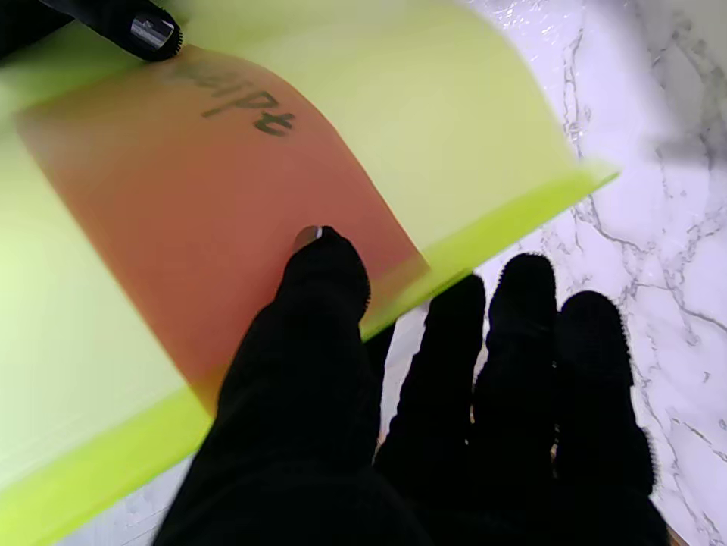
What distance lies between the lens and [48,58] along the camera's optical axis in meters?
0.195

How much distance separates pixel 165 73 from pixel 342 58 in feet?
0.245

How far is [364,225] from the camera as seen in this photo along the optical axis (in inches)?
5.87

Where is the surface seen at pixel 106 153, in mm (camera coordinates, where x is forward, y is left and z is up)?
(160, 93, 43)

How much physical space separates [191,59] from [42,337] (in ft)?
0.415

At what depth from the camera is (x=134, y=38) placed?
0.592 ft

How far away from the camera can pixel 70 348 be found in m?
0.138

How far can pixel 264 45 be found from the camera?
0.190 metres

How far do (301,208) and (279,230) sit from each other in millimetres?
12

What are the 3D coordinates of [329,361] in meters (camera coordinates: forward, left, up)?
(0.074, 0.006, -0.016)

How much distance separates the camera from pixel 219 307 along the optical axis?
13.7 centimetres

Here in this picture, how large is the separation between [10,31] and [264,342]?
0.212 meters

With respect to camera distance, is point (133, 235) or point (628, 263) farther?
point (628, 263)

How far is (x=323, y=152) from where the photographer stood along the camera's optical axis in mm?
162

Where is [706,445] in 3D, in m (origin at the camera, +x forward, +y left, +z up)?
(0.239, -0.217, -0.109)

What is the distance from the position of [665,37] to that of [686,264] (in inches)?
4.19

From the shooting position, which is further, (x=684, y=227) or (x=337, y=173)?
(x=684, y=227)

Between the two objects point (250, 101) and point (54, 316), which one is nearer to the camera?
point (54, 316)

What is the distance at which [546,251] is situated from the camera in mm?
305

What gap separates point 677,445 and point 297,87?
326 millimetres

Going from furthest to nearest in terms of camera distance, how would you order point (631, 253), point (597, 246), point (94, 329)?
point (597, 246)
point (631, 253)
point (94, 329)

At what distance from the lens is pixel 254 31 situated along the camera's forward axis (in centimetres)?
19.4

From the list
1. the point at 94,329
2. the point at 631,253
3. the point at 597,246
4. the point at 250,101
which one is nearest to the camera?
the point at 94,329
